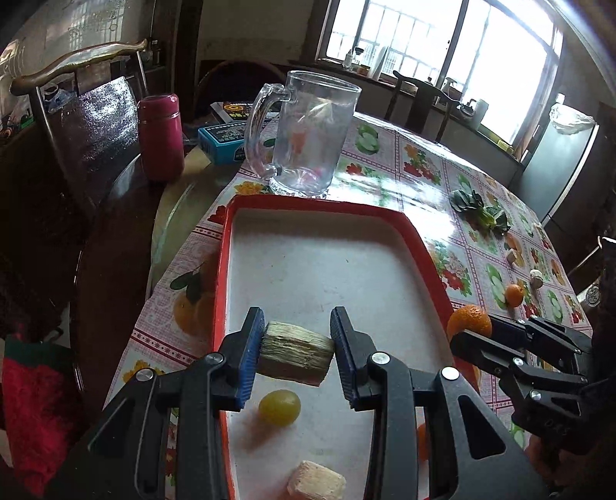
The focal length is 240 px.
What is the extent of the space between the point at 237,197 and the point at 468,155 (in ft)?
5.837

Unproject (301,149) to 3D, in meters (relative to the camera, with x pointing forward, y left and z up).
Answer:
(0.244, -0.005, 0.113)

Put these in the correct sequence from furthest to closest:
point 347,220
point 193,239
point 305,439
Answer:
1. point 347,220
2. point 193,239
3. point 305,439

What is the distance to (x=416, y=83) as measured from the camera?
3.349 ft

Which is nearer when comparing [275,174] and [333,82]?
[333,82]

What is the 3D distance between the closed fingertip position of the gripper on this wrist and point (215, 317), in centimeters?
5.5

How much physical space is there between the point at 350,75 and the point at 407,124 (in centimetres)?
47.9

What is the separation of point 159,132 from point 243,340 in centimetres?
31.3

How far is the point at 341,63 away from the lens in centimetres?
117.3

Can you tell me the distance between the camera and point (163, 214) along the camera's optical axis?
0.277 m

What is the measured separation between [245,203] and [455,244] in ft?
1.002

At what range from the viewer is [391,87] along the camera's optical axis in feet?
3.690

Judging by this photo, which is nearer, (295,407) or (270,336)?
(270,336)

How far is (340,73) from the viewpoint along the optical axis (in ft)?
3.860

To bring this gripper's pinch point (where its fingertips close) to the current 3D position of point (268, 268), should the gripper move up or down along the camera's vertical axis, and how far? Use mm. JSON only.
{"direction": "up", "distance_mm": 20}

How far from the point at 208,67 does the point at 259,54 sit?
386 mm

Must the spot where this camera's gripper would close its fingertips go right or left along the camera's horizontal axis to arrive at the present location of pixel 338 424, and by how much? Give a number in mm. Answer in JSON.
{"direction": "right", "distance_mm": 31}

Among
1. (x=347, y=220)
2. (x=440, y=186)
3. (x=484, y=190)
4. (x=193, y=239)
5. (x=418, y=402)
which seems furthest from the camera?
(x=484, y=190)

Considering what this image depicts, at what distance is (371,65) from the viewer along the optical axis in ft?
3.745

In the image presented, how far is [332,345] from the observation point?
0.342ft

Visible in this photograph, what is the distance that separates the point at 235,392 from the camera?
0.223 feet

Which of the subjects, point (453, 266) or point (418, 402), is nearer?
point (418, 402)

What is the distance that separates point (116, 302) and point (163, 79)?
4.592 ft

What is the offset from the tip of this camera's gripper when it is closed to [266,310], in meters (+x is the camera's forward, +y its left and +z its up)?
(0.058, 0.024, -0.012)

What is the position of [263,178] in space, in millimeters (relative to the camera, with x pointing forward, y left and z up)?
(255, 37, 82)

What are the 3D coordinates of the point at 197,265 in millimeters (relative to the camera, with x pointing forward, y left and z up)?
(203, 90, -12)

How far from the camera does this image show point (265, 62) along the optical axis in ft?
3.895
